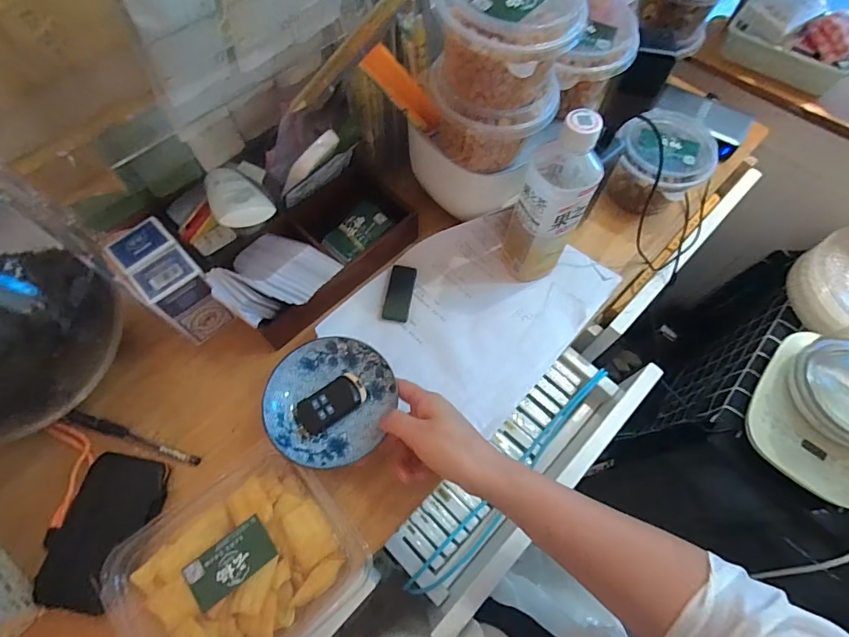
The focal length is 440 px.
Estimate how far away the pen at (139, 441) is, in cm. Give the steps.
Edge pixels: (66, 415), (201, 461)
Real span parallel to the image plane: about 14.3 cm
Apparent span = sqrt((201 - 66)^2 + (461 - 415)^2) = 143 px
Distance from the camera = focal length * real span / apparent span = 440 * 14.3 / 143 = 44.0 cm
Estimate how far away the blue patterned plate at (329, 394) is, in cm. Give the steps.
Edge pixels: (261, 402), (398, 402)
Real span parallel to the image plane: about 12.8 cm
Apparent span = 398 - 261 = 137 px
Distance from the camera = focal length * real span / apparent span = 440 * 12.8 / 137 = 41.1 cm
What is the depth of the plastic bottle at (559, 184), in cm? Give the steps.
Edge pixels: (596, 111), (512, 276)
Real span parallel to the image plane: about 18.8 cm
Apparent span = sqrt((596 - 512)^2 + (276 - 111)^2) = 185 px
Distance from the camera = focal length * real span / apparent span = 440 * 18.8 / 185 = 44.7 cm
